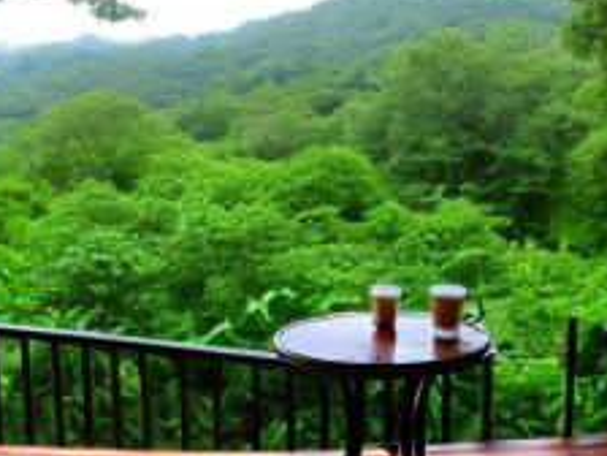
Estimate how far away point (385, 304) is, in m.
3.053
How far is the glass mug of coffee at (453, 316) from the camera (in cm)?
290.9
